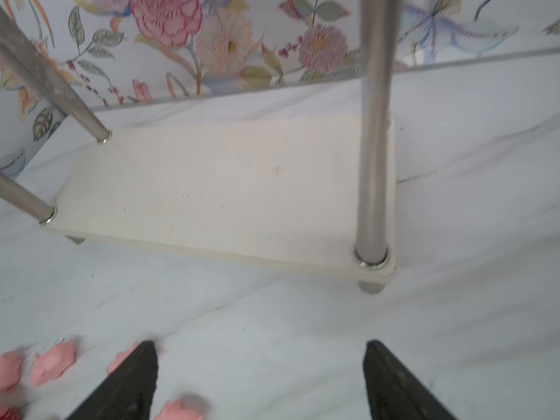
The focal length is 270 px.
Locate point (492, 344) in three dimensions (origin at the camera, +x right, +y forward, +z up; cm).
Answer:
(18.3, 25.9, -10.9)

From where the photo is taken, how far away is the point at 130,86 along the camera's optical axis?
2.135 ft

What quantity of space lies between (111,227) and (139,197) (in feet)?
0.166

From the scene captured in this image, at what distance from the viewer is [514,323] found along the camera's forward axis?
0.264 m

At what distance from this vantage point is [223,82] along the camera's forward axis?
59.9 centimetres

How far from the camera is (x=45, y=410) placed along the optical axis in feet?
1.018

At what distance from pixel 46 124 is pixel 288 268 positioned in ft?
2.748

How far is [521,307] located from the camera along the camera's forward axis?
0.881 ft

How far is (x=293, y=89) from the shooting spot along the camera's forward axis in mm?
520

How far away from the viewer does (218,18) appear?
0.498 metres

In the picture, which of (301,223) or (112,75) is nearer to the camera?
(301,223)

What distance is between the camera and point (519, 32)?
0.449 metres

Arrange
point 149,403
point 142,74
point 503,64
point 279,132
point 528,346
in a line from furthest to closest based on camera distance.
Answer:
point 142,74 → point 503,64 → point 279,132 → point 528,346 → point 149,403

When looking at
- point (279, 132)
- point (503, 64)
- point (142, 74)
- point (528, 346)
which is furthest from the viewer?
point (142, 74)

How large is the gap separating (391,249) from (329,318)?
98mm

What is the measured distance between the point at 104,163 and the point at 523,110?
608mm

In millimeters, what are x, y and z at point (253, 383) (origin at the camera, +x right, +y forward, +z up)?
(-28, 281, -164)

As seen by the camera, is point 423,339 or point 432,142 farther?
point 432,142

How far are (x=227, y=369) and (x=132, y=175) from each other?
28.4 centimetres

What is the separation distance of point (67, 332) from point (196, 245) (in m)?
0.236

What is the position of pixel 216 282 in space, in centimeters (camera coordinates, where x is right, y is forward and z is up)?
(-8.2, 34.7, -8.6)

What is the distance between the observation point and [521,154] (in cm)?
34.5

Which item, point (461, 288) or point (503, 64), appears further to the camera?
point (503, 64)
